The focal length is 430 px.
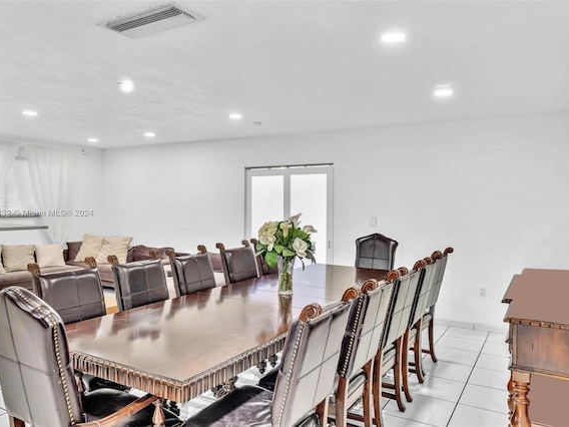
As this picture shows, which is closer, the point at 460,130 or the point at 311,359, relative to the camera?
the point at 311,359

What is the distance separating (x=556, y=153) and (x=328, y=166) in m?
2.82

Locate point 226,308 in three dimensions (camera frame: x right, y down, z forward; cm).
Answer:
(-36, 59, 268)

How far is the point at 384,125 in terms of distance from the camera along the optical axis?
18.7 feet

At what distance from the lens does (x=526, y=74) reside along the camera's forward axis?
3427 mm

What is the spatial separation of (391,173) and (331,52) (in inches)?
121

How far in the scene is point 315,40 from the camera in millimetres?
2752

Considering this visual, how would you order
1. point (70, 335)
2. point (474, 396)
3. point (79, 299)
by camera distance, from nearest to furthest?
point (70, 335) → point (79, 299) → point (474, 396)

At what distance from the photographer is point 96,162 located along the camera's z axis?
8.36 metres

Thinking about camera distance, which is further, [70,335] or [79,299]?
[79,299]

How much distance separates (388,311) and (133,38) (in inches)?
92.0

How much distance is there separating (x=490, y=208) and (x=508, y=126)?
0.99 m

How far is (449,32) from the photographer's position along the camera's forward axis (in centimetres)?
261

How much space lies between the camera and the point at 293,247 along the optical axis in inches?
117

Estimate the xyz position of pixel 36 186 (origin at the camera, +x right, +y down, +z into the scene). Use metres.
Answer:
(-4.25, -0.46, 7.39)

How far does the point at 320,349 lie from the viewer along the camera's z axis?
1.73 meters

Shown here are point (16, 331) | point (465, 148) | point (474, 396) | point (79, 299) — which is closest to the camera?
point (16, 331)

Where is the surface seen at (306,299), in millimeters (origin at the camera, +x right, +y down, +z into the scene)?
(150, 596, 2998)

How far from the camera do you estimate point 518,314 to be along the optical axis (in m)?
1.51

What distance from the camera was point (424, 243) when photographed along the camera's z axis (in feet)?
18.2

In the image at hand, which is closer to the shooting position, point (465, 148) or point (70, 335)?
point (70, 335)

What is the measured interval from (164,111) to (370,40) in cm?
290

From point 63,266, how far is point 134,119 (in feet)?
10.3
